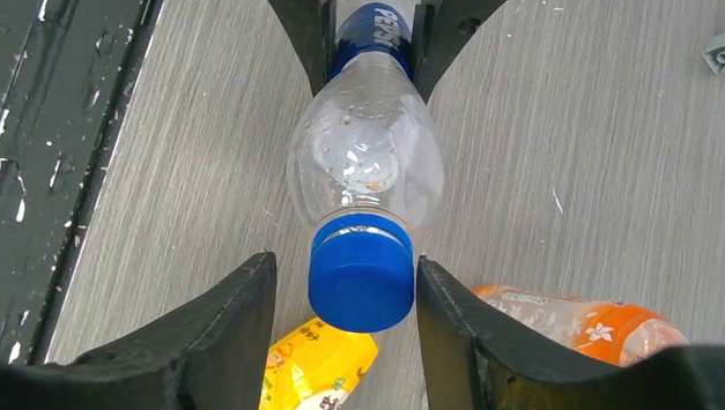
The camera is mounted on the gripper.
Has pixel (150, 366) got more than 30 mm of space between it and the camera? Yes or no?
yes
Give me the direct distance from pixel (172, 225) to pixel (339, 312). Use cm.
around 25.4 cm
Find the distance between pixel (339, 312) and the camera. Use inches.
around 5.5 in
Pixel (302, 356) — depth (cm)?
around 33.0 cm
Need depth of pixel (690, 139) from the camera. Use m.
around 0.533 m
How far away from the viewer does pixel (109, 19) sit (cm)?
around 35.0 cm
